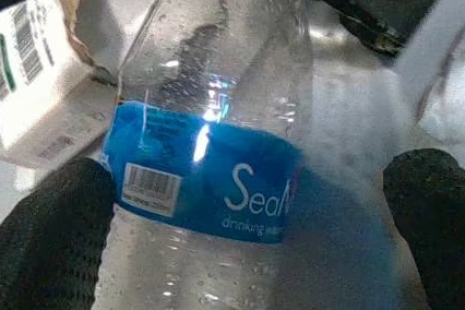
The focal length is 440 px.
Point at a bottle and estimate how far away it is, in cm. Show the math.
Location: (203, 144)
Opposite edges: (109, 134), (300, 157)
Size in the image = sqrt((300 - 109)**2 + (157 - 134)**2) = 192 px
Actual size ~ 4.4 cm
Distance = focal length * actual size / size in the image = 440 * 4.4 / 192 = 10.1 cm
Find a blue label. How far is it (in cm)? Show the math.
Location: (193, 173)
Opposite edges: (105, 152), (292, 196)
Size in the image = sqrt((292 - 105)**2 + (196 - 152)**2) = 192 px
Actual size ~ 4.4 cm
Distance = focal length * actual size / size in the image = 440 * 4.4 / 192 = 10.1 cm
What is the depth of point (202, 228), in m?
0.10
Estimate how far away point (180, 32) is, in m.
0.10
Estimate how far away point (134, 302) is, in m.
0.11
